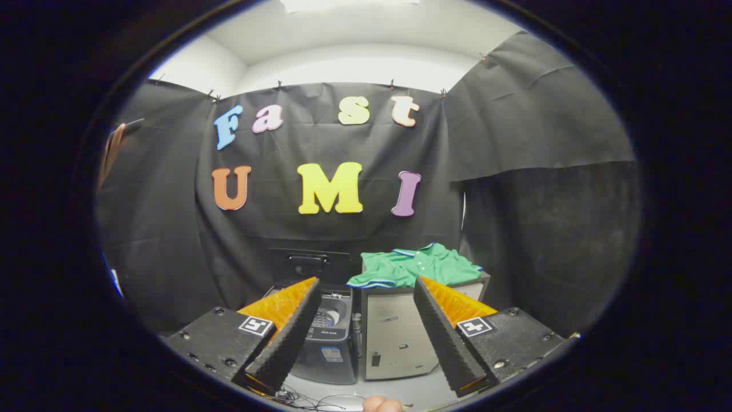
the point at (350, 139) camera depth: 100.4 centimeters
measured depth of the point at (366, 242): 109.0 centimeters
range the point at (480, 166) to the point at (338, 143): 80.3 centimeters
